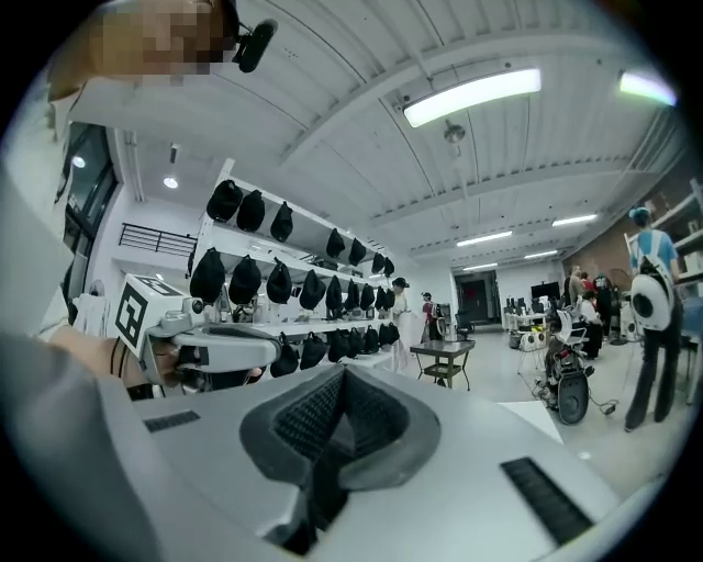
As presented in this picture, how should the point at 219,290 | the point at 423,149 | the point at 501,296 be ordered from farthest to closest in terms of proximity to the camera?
1. the point at 501,296
2. the point at 423,149
3. the point at 219,290

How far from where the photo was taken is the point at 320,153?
5.407ft

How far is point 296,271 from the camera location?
113.3 cm

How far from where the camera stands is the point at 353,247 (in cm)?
155.7

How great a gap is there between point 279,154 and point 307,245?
1195mm

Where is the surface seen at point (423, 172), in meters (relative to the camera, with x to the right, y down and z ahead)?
(1.016, -1.501, 1.903)

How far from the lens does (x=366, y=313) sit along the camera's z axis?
1968mm

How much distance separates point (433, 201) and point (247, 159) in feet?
8.96

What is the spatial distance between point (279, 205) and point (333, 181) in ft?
4.79

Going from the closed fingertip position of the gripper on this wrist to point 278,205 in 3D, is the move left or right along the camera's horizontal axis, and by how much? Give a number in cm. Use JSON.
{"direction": "left", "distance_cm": 47.4}

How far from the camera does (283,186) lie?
2134 mm

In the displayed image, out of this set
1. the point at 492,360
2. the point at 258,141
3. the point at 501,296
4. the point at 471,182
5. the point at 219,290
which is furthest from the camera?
the point at 501,296

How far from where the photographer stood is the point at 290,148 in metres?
1.48

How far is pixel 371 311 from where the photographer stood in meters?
2.03

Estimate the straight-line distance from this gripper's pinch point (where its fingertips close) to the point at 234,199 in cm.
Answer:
97.2

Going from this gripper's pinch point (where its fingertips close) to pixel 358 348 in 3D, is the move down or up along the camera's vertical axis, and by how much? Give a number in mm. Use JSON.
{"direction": "down", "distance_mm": 497}

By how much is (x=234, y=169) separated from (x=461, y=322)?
6.18 meters

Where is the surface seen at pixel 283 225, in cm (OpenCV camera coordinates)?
(-39.5, -34.8, 93.8)

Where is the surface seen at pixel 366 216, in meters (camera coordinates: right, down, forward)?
(0.330, -1.259, 3.017)

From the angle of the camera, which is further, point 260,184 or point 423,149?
point 260,184

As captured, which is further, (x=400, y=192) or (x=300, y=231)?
(x=400, y=192)

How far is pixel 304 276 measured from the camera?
50.74 inches

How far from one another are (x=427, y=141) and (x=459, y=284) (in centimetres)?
445.8

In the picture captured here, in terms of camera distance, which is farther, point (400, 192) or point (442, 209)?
point (442, 209)

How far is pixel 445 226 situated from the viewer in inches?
127.71

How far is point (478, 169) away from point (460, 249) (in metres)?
2.78

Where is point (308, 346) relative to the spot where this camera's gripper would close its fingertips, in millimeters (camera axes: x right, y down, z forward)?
(-250, 347, 878)
